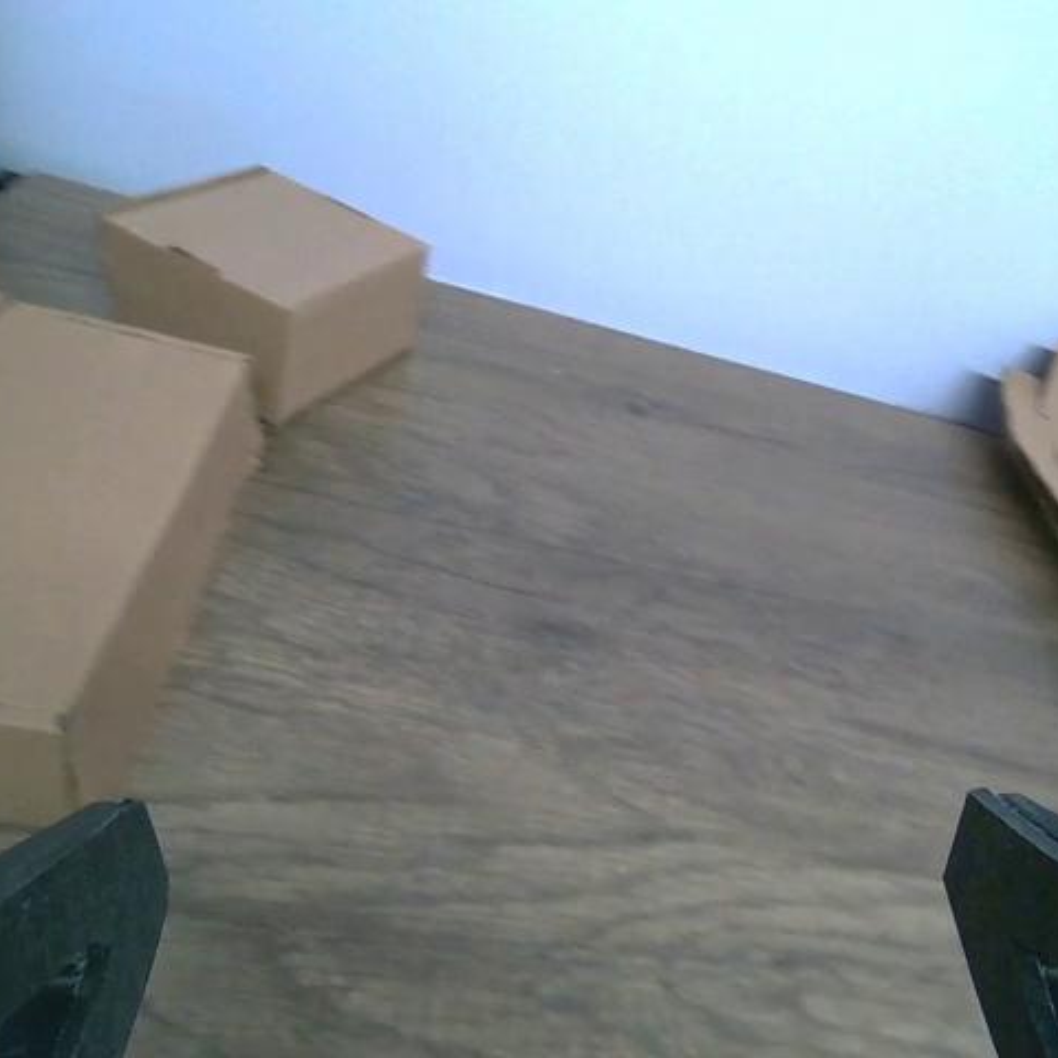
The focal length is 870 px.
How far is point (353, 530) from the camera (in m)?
0.364
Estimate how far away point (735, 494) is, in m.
0.464
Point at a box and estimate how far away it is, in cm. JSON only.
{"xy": [250, 263], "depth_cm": 37.9}
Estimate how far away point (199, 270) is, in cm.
37.0
